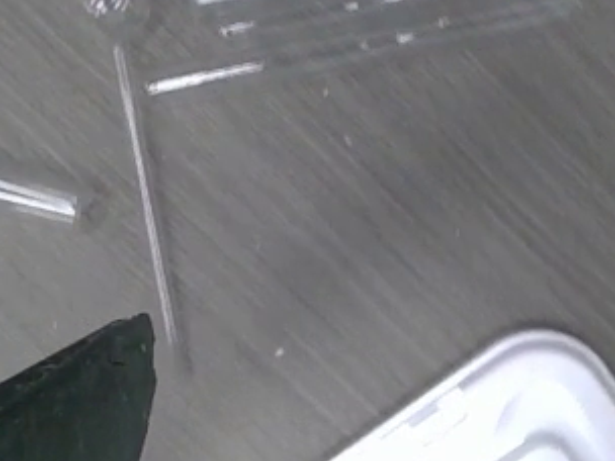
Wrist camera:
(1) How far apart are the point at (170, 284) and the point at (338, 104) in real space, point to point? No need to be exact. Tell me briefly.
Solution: About 10 cm, straight-line.
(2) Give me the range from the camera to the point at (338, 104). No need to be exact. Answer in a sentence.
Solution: It's about 36 cm away.
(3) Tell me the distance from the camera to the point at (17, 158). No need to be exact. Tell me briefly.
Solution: About 37 cm from the camera.
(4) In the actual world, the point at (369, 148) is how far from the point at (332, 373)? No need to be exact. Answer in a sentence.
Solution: The distance is about 9 cm.
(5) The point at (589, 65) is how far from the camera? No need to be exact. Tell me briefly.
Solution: 35 cm or so.
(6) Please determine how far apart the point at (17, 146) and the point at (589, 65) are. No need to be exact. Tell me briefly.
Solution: Close to 24 cm.
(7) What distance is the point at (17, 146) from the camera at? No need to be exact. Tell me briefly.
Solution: Depth: 37 cm.
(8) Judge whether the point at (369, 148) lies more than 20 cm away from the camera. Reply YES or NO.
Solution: YES
